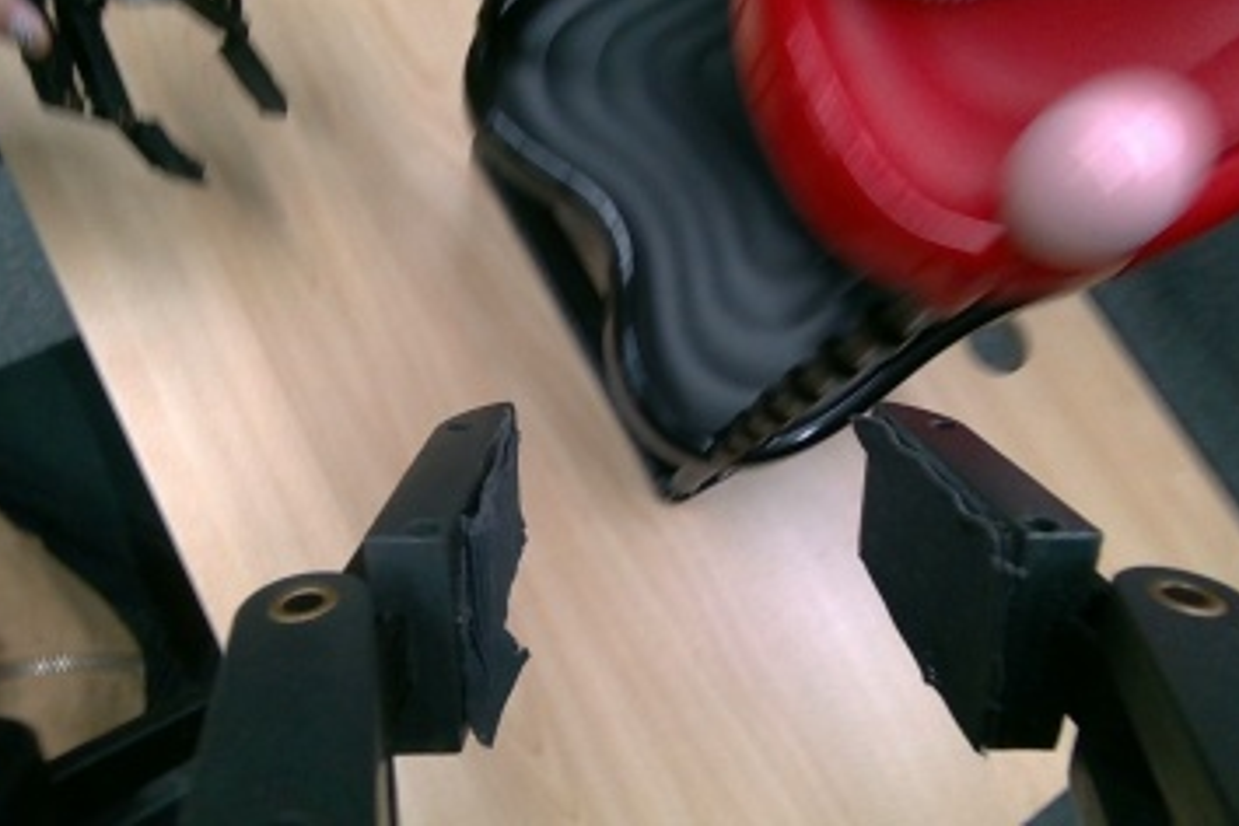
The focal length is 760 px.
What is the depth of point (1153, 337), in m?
1.401
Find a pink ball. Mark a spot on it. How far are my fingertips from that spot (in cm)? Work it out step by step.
Where the fingertips would meet: pixel (689, 450), depth ≈ 11.2 cm
Pink ball: pixel (1111, 159), depth ≈ 13.3 cm
Ahead = object depth - fingertip depth = 13.3 - 11.2 = 2.1 cm
Right of the fingertips ≈ 7.6 cm
Down from the fingertips ≈ -5.0 cm
Straight-line distance = sqrt(ahead^2 + right^2 + down^2) = sqrt(2.1^2 + 7.6^2 + (-5.0)^2) = 9.3 cm
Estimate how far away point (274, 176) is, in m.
0.470
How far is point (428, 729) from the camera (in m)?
0.074
